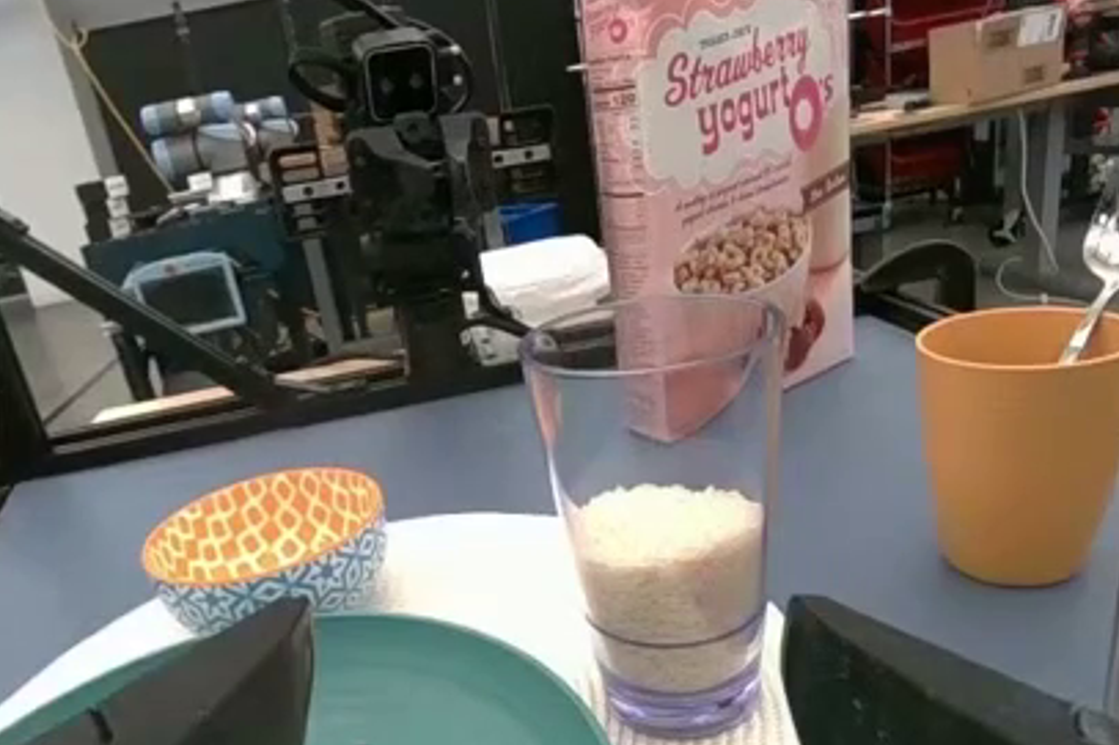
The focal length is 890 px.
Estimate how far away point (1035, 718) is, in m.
0.071
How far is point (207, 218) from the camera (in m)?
2.526
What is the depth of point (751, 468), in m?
0.277
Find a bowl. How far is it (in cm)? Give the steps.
Position in the image: (273, 540)
Edge pixels: (147, 569), (383, 528)
Apparent span = sqrt((383 - 147)^2 + (569 - 528)^2) = 240 px
Physical span ≈ 10.8 cm
Depth = focal length * physical span / apparent span = 890 * 10.8 / 240 = 40.0 cm
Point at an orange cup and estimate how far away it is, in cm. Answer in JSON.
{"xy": [1024, 416], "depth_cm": 33.3}
